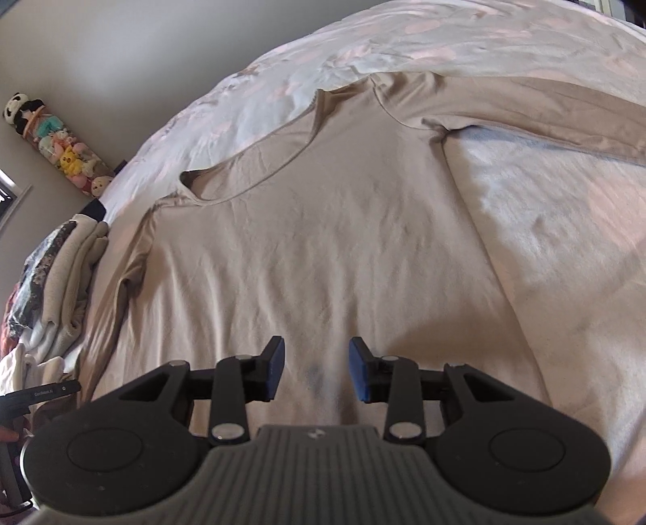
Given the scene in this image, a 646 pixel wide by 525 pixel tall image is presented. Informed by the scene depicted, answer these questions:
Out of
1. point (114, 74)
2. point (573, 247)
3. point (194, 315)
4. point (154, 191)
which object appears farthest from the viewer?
point (114, 74)

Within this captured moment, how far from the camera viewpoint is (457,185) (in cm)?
20.5

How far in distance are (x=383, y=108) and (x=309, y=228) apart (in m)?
0.174

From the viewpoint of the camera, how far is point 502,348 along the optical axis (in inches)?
5.28

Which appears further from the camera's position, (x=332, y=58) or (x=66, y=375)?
(x=332, y=58)

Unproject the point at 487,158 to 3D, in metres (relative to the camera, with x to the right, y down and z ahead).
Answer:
(0.135, -0.090, 0.201)

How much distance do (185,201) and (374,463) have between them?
44.8 centimetres

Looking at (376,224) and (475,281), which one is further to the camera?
(376,224)

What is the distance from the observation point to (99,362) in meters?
0.319

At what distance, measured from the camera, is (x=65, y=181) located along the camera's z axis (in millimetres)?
1525

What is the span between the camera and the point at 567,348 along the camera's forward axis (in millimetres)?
116

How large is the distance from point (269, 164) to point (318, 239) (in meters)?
0.162

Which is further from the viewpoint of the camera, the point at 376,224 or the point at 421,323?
the point at 376,224

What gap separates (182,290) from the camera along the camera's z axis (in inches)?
12.00

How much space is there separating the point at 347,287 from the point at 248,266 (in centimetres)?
10.5

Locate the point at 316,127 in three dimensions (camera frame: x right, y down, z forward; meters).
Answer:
(-0.001, -0.174, 0.336)

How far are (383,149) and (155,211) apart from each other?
1.260 ft

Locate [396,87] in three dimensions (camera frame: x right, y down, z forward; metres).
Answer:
(0.093, -0.218, 0.301)

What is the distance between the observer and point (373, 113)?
307 mm

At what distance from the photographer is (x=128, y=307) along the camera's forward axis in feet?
1.139

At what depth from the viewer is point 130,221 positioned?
531mm

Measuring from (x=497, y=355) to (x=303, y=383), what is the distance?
11.7 cm

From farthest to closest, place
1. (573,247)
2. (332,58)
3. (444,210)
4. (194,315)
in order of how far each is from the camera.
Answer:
(332,58), (194,315), (444,210), (573,247)
